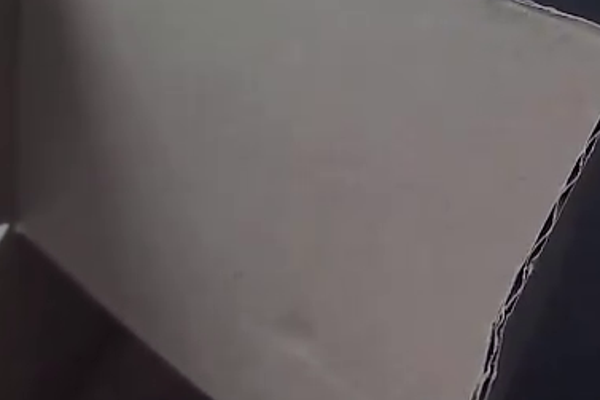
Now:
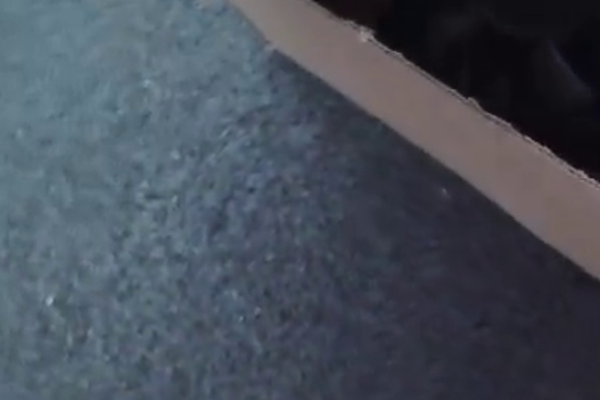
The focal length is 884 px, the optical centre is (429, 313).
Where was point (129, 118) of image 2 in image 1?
out of view
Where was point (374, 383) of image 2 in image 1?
out of view
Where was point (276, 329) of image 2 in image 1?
out of view
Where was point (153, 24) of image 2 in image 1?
out of view
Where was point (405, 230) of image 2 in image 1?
out of view
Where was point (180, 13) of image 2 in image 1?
out of view
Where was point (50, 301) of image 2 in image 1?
out of view
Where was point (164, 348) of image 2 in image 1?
out of view
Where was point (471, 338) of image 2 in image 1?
out of view
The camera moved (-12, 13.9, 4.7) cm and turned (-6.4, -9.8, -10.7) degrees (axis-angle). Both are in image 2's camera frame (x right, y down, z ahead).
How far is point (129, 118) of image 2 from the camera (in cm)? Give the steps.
In image 1: out of view, so can't triangulate
Estimated depth ≈ 32.3 cm
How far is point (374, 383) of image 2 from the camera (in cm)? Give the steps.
In image 1: out of view, so can't triangulate
Estimated depth ≈ 26.5 cm
